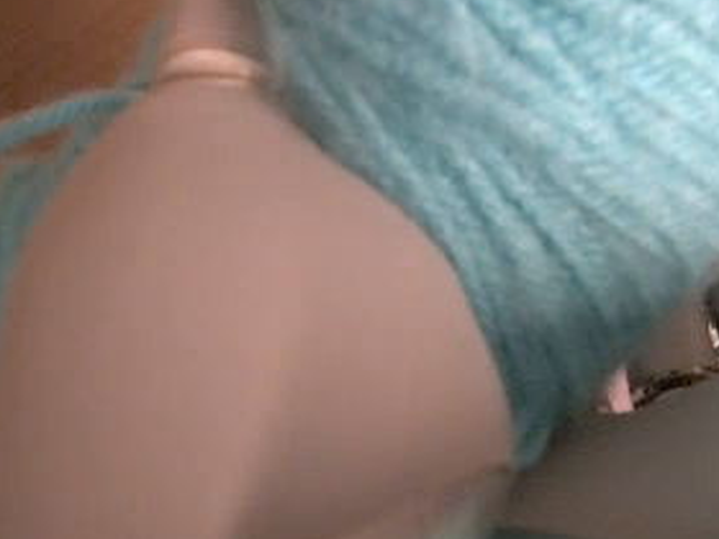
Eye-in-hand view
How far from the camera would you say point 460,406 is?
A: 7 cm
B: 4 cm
A
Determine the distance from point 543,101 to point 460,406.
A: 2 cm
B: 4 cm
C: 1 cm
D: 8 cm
B
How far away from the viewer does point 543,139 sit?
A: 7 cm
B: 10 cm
A
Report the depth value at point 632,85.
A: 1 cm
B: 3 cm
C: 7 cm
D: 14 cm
C
